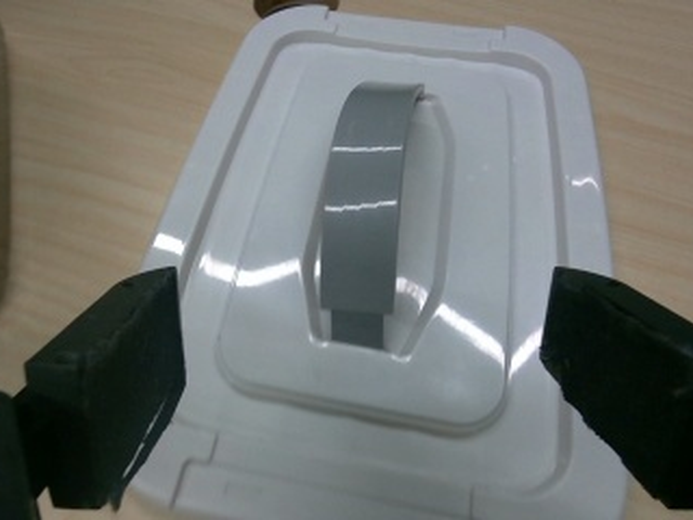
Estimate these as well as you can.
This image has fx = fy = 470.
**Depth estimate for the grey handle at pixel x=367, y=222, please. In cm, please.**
Its depth is about 14.5 cm.

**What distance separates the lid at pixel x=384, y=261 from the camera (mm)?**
145 mm, roughly.

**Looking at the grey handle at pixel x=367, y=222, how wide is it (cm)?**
About 2.4 cm, judging by the image.

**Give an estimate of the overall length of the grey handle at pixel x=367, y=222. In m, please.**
0.093 m, roughly.

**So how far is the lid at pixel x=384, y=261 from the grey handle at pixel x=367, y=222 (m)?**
I get 0.013 m.

